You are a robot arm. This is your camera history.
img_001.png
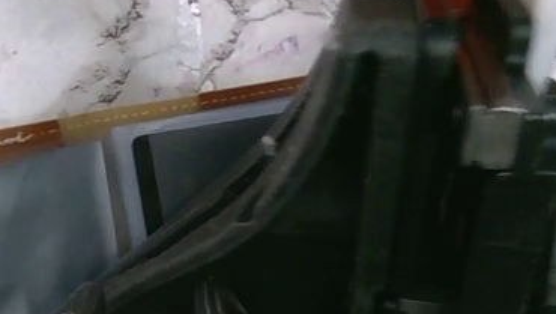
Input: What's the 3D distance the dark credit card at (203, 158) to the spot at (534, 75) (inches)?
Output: 4.3 inches
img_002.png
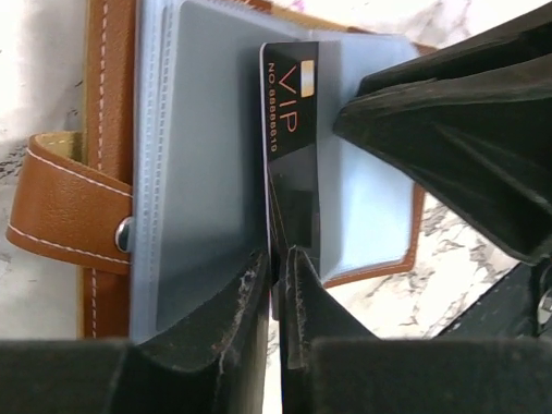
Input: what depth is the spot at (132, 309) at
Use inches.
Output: 4.9 inches
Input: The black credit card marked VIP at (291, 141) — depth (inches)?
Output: 5.8 inches
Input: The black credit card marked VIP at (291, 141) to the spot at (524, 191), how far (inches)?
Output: 2.8 inches
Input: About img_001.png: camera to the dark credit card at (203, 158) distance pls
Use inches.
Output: 7.6 inches
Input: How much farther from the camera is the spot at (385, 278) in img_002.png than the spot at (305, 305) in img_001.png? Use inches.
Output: 3.8 inches
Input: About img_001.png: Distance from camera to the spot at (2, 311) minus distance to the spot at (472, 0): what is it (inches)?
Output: 1.6 inches
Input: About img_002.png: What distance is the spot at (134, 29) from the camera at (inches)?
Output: 4.4 inches
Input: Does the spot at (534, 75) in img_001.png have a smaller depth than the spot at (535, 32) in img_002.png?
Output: Yes
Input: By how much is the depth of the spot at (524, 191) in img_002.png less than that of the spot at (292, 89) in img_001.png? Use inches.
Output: 3.5 inches
